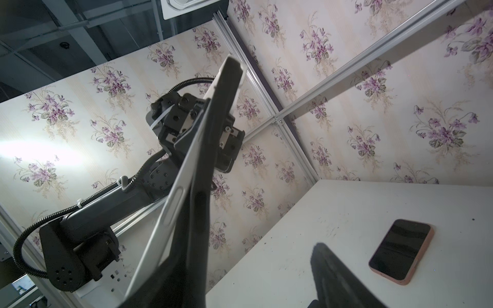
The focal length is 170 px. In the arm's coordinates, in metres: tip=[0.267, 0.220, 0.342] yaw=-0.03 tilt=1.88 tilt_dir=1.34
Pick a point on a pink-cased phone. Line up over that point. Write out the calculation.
Pink-cased phone: at (404, 281)
Going straight down, the gripper lands at: (248, 251)
Offset right in the image ~ 0.139 m
Offset up in the image ~ 0.213 m, ignoring height (the point only appears below the landing spot because of the viewpoint)
Image right, in the arm's axes = (cos(yaw), sin(yaw)) = (cos(-0.03), sin(-0.03)) = (1.000, -0.030)
Image up, in the arm's axes = (-sin(yaw), cos(yaw)) = (0.030, 1.000)
Move = offset right * image right + offset up * image up = 0.139 * (1.000, -0.030) + 0.213 * (0.030, 1.000) = (0.145, 0.209) m
Goal = tip + move = (0.267, 0.220) + (0.145, 0.209) = (0.412, 0.429) m
Distance to move = sqrt(0.145**2 + 0.209**2) = 0.254 m
Lined up before moving (within 0.02 m)? 0.254 >= 0.02, so no
